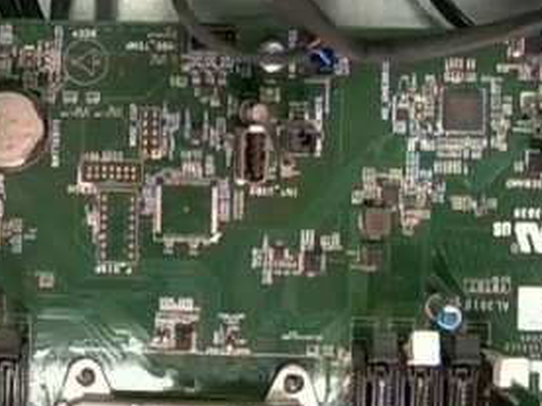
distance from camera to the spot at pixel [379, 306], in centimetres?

about 22 centimetres

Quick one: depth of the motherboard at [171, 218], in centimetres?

about 21 centimetres

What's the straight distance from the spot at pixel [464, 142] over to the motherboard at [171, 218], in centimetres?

about 8 centimetres

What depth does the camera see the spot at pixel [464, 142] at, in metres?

about 0.22 metres

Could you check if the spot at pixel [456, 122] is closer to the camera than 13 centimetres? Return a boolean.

false

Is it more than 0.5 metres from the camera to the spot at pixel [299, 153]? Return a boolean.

false

